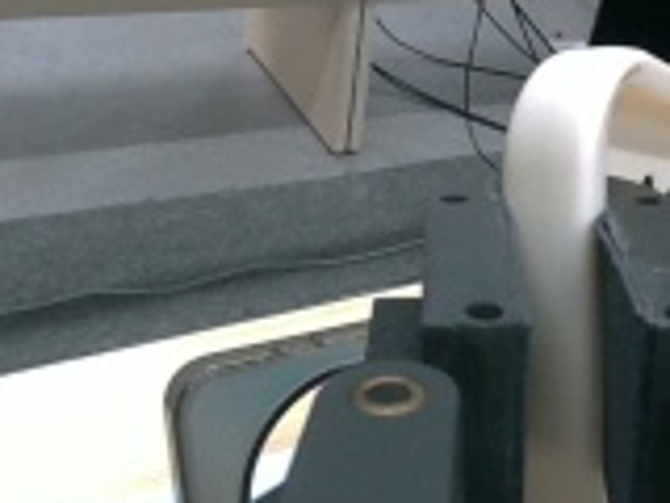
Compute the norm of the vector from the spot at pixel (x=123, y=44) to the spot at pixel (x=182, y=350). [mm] roughly 1929 mm
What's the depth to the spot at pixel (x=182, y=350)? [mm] roughly 441 mm
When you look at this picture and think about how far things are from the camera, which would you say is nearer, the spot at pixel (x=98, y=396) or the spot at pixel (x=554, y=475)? the spot at pixel (x=554, y=475)
